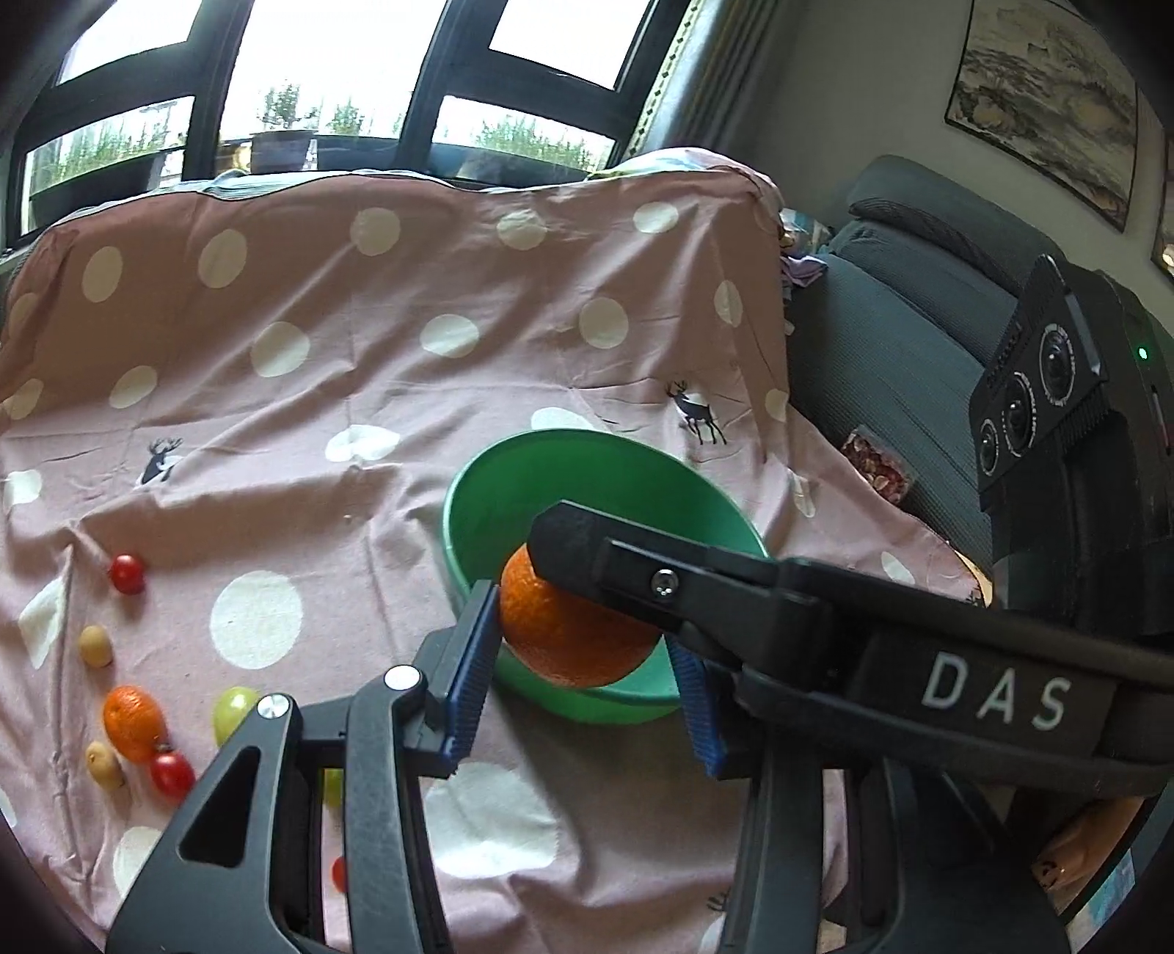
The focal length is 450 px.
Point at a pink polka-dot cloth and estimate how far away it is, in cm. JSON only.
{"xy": [250, 395], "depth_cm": 34.2}
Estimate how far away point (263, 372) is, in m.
0.360
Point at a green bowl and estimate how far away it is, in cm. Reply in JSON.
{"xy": [515, 478], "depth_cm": 30.6}
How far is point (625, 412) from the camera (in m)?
0.531
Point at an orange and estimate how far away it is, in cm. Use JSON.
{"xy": [572, 641], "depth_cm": 10.0}
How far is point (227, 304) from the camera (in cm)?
36.2
